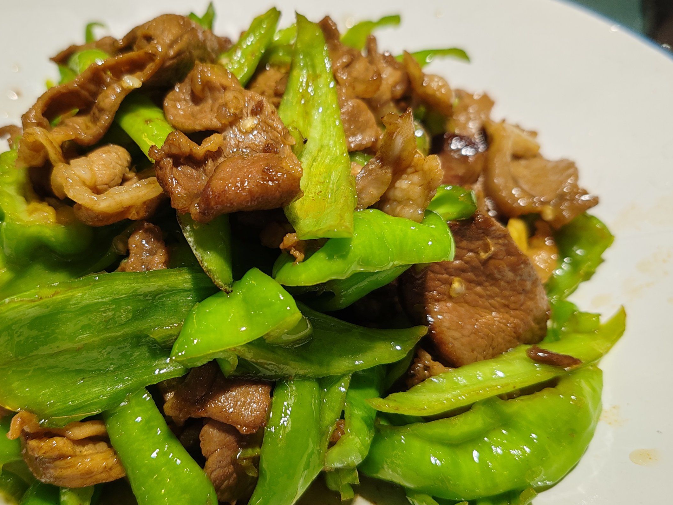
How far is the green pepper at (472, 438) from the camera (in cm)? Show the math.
Edge pixels: (361, 472), (601, 404)
Real span ~ 5.7 cm
Span in pixels = sqrt((601 - 361)**2 + (472 - 404)**2) = 249 px
Focal length ~ 670 px
Distance = focal length * real span / span in pixels = 670 * 5.7 / 249 = 15.3 cm
